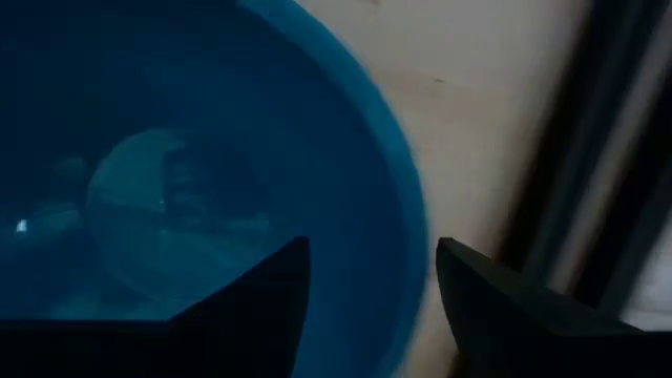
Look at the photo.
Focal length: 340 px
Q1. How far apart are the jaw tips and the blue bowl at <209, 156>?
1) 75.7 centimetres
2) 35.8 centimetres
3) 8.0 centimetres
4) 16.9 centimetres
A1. 3) 8.0 centimetres

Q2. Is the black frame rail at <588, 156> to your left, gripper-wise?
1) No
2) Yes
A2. 1) No

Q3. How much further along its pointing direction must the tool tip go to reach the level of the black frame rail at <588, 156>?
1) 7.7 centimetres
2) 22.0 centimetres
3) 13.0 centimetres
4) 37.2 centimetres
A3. 1) 7.7 centimetres

